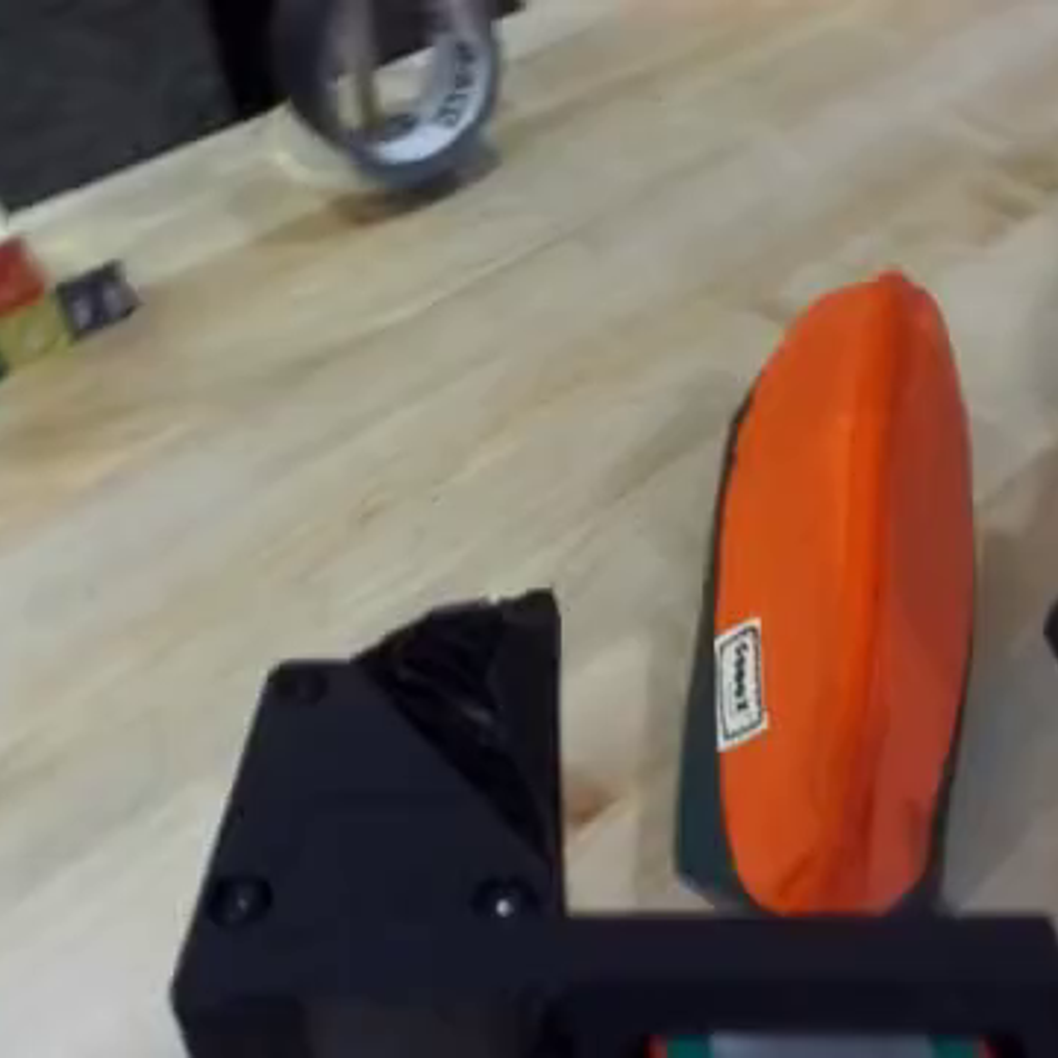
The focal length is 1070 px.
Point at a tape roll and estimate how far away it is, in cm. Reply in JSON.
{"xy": [407, 142], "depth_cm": 51.0}
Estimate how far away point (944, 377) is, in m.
0.34
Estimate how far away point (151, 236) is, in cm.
50.2
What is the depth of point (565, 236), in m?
0.51
